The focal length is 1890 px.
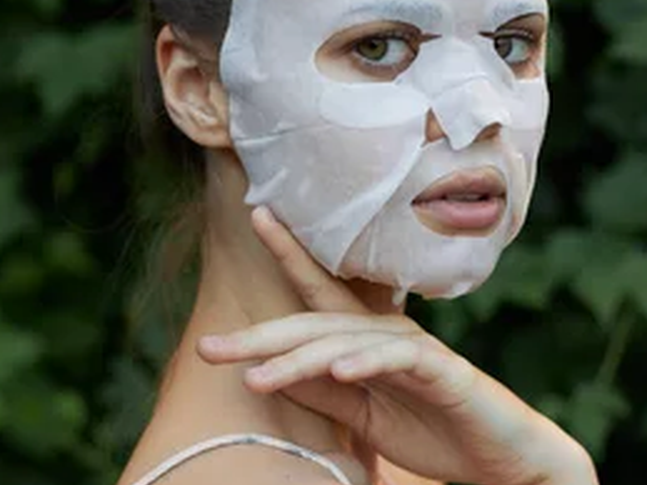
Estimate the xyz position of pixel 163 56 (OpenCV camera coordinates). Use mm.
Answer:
(-136, -158, 1605)

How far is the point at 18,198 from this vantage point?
2.94 meters

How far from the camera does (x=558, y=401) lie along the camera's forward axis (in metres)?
2.63

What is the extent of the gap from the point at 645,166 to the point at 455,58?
45.9 inches

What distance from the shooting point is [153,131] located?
5.71 feet

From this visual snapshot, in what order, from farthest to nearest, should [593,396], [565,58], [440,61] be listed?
[565,58] → [593,396] → [440,61]

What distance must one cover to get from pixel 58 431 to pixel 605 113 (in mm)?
917

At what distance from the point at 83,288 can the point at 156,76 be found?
1.32 meters

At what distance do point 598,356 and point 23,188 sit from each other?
97 centimetres

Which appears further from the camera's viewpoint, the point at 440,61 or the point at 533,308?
the point at 533,308

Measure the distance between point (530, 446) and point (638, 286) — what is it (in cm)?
94

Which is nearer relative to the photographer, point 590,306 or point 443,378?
point 443,378

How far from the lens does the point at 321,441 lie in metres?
1.58

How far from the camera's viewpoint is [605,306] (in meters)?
2.41

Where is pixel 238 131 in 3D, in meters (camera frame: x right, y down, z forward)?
(-0.07, -0.09, 1.52)

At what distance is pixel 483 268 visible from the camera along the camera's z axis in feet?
4.89

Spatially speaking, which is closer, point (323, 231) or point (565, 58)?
point (323, 231)

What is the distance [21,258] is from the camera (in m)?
2.92

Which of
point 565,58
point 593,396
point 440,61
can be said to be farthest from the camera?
point 565,58

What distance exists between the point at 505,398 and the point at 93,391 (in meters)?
1.57

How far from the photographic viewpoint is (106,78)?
2669 mm

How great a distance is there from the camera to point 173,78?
5.22 ft

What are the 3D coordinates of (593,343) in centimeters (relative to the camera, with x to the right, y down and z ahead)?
(39, 15, 275)
